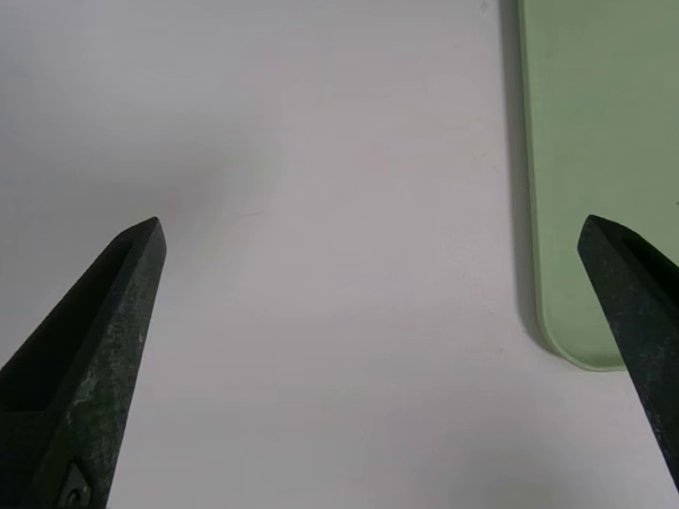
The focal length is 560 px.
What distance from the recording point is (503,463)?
304 millimetres

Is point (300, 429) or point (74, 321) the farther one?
point (300, 429)

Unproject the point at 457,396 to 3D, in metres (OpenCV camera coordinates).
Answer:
(0.064, 0.077, 0.302)

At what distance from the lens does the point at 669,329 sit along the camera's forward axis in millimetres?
92

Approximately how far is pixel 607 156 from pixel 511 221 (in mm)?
65

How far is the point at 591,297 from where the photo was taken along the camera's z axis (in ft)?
1.01

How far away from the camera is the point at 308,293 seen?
0.976 ft

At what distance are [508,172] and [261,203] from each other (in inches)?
5.37

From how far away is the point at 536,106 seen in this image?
0.997ft

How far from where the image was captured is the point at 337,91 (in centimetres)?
30.0

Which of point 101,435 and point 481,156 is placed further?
point 481,156

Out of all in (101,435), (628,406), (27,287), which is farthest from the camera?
(628,406)

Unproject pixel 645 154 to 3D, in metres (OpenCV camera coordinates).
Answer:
(0.171, -0.056, 0.310)

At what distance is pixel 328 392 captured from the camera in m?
0.30

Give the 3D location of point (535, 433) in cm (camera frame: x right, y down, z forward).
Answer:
(10.7, 9.8, 30.5)

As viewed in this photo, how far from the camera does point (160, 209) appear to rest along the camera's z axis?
292mm

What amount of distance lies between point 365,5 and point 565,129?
129 mm

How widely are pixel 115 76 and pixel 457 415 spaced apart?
259 millimetres

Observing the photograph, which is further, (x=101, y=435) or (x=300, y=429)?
(x=300, y=429)

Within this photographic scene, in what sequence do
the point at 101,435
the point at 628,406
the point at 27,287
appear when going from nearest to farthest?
the point at 101,435 → the point at 27,287 → the point at 628,406

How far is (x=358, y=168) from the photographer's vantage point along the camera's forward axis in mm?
300

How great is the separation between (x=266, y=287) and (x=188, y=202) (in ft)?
0.20

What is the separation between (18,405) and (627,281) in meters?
0.10
